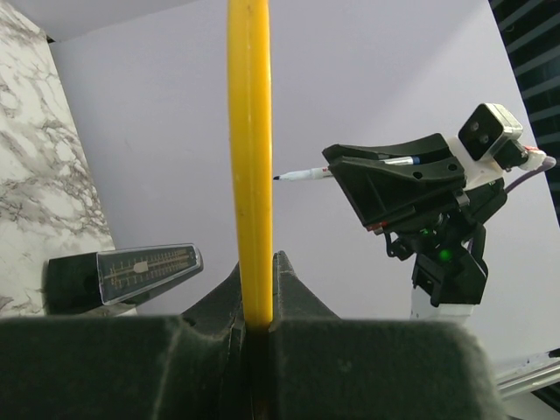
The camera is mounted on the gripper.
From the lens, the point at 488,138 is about 30.4 cm away.
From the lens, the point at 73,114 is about 74.1 cm away.
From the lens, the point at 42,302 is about 45.0 cm away.
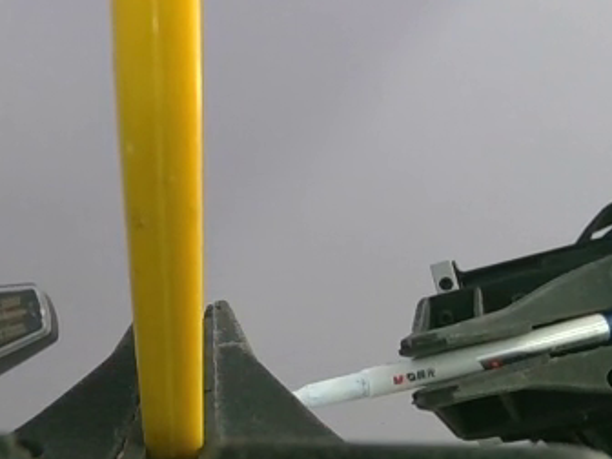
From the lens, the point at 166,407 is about 7.8 cm away.
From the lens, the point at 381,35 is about 76.5 cm away.
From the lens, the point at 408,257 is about 77.7 cm away.
